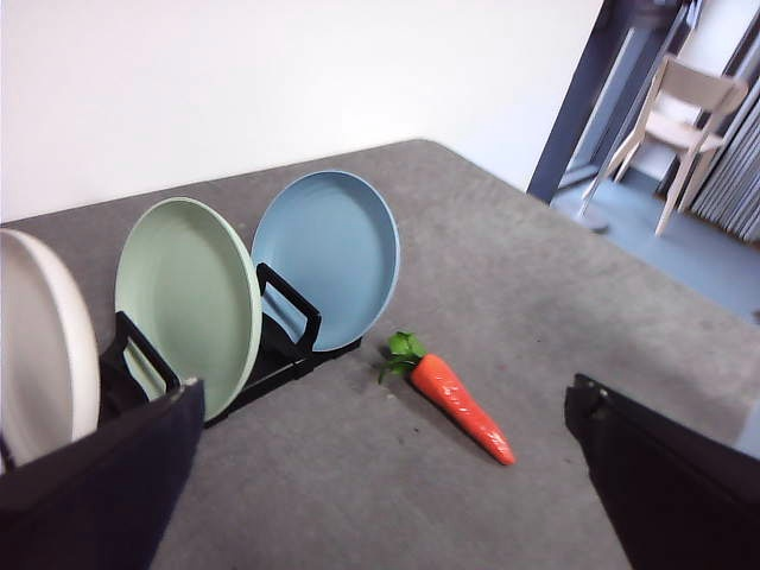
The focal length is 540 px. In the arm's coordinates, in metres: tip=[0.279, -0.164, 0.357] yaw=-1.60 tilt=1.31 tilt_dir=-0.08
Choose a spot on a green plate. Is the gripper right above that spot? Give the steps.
Green plate: pixel (185, 278)
Spot straight below the gripper: below the image
Offset right in the image ≈ -0.155 m
Offset up in the image ≈ 0.335 m
Image right, in the arm's axes = (cos(yaw), sin(yaw)) = (cos(-1.60), sin(-1.60)) = (-0.029, -1.000)
Image up, in the arm's axes = (-sin(yaw), cos(yaw)) = (1.000, -0.029)
Move = offset right × image right + offset up × image up = -0.155 × (-0.029, -1.000) + 0.335 × (1.000, -0.029) = (0.339, 0.145) m
Goal = tip + move = (0.279, -0.164) + (0.339, 0.145) = (0.618, -0.019) m
Length of the move = √(0.339² + 0.145²) = 0.369 m
Lined up (within 0.02 m)? 0.369 ≥ 0.02, so no
